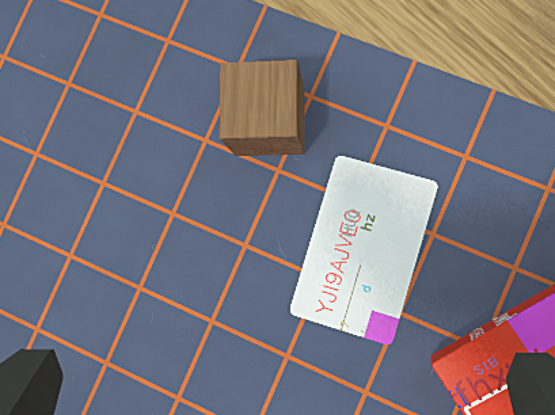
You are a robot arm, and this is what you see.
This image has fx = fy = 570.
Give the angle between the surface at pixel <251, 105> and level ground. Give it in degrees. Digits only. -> 0
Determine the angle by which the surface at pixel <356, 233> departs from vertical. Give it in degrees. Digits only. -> 90
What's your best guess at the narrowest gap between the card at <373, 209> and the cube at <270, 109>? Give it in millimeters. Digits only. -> 16
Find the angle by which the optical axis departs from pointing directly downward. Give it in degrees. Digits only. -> 11
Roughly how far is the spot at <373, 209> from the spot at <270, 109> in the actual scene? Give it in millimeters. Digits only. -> 74
